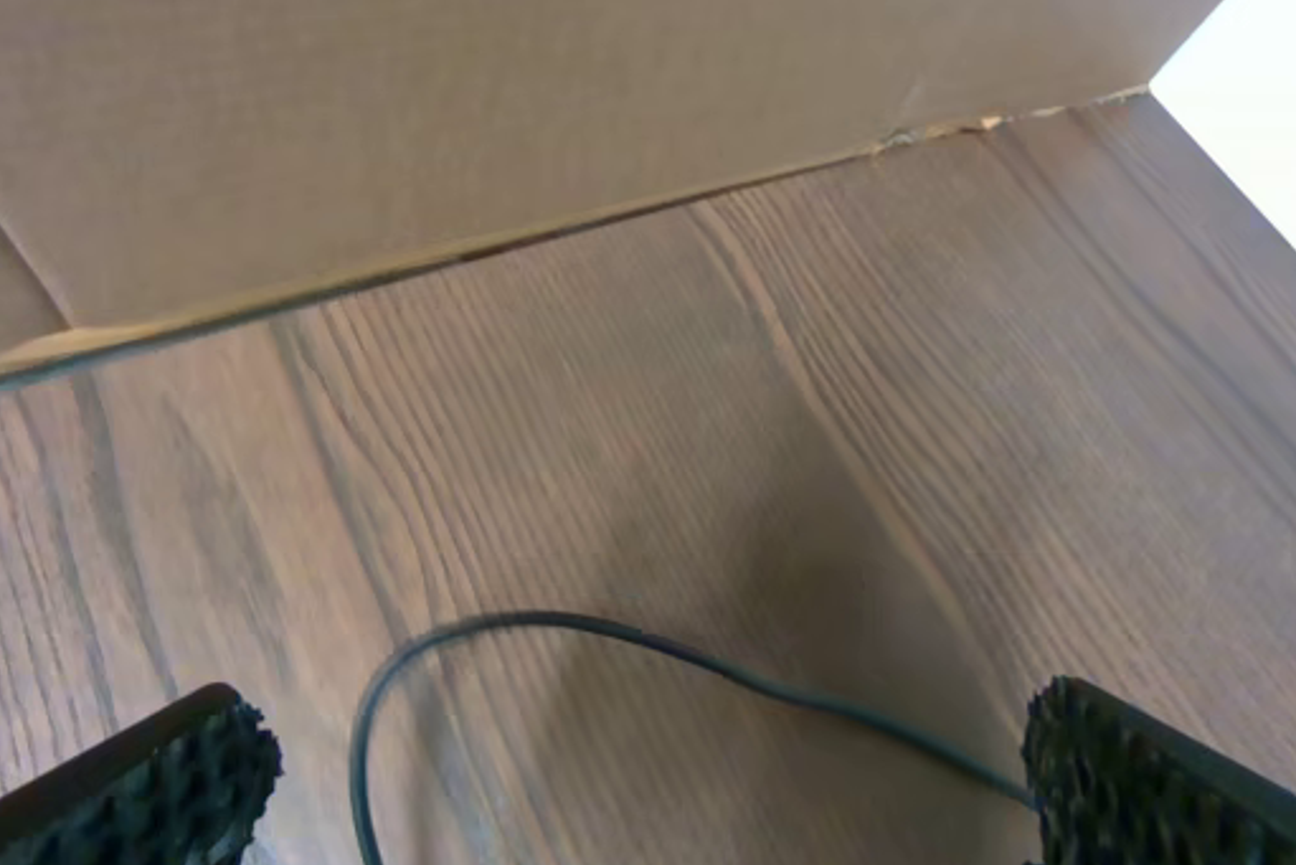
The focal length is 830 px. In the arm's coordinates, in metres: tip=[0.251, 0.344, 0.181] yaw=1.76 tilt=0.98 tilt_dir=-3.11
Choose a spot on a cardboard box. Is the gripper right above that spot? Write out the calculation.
Cardboard box: pixel (199, 150)
Spot straight below the gripper: (505, 835)
Error right in the picture ~ -0.117 m
Error up in the picture ~ 0.181 m
Picture right, in the arm's axes = (cos(yaw), sin(yaw)) = (cos(1.76), sin(1.76)) = (-0.188, 0.982)
Picture up, in the arm's axes = (-sin(yaw), cos(yaw)) = (-0.982, -0.188)
Move = error right * picture right + error up * picture up = -0.117 * (-0.188, 0.982) + 0.181 * (-0.982, -0.188) = (-0.156, -0.149) m
Goal = tip + move = (0.251, 0.344) + (-0.156, -0.149) = (0.095, 0.195) m
Length of the move = sqrt((-0.156)**2 + (-0.149)**2) = 0.216 m
Lined up (within 0.02 m)? 0.216 >= 0.02, so no
